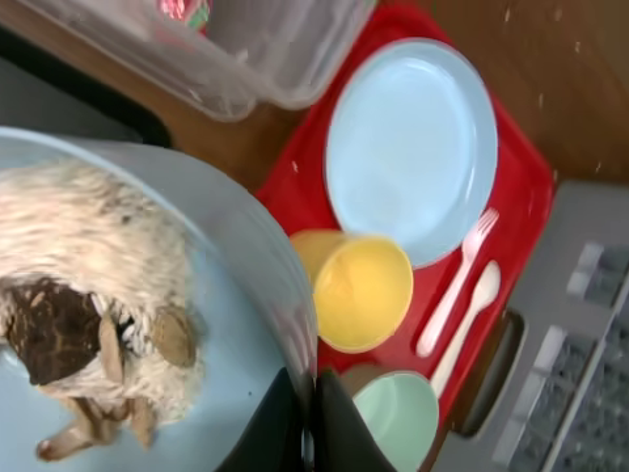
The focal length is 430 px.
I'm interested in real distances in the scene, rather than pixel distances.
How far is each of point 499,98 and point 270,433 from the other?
1.424 feet

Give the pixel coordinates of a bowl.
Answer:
[245, 249]

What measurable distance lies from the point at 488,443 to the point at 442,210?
0.816ft

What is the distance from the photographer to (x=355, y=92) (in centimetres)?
32.8

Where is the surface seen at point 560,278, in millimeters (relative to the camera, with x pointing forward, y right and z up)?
(447, 259, -45)

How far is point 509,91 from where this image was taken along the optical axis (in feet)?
1.390

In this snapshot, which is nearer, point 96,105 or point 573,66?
point 96,105

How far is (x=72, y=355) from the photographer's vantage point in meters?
0.118

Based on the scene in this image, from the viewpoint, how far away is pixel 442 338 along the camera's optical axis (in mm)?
432

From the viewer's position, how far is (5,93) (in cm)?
23.1

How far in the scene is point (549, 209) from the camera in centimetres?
48.1

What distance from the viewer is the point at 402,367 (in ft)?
1.353

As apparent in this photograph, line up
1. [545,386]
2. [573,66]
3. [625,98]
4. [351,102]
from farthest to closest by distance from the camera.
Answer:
[625,98] > [573,66] > [545,386] > [351,102]

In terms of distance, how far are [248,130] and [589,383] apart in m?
0.383

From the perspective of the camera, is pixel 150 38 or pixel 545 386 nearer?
pixel 150 38

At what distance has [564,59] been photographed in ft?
1.491

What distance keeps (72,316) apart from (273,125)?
0.726ft

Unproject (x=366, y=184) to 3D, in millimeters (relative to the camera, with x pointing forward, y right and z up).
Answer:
(353, 43, 43)
